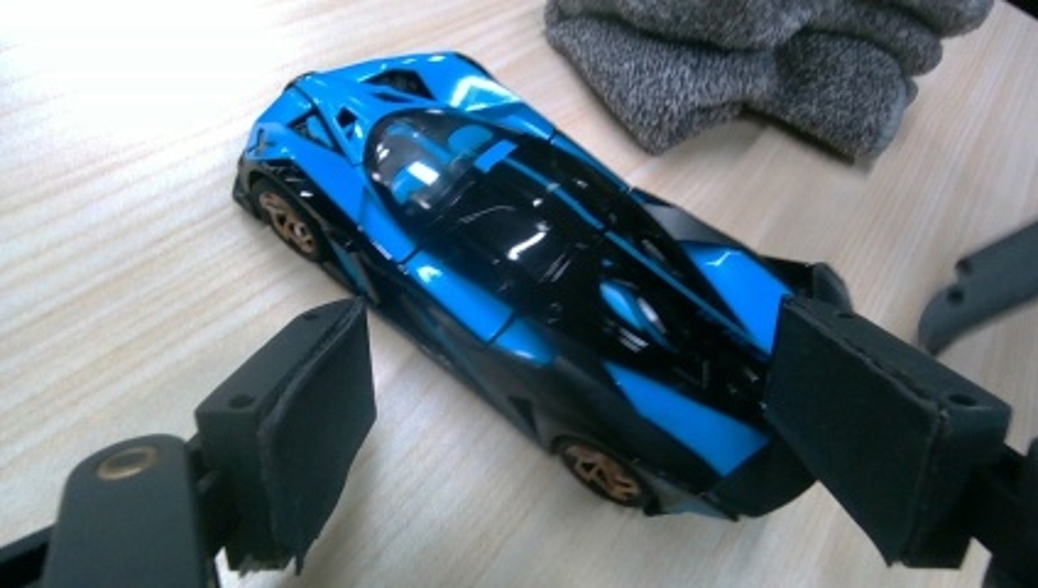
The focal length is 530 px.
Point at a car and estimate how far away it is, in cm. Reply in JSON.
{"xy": [593, 307], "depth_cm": 9.7}
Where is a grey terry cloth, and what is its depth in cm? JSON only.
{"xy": [826, 82], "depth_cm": 18.8}
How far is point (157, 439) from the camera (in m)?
0.06
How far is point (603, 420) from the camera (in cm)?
9.2
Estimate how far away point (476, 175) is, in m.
0.11
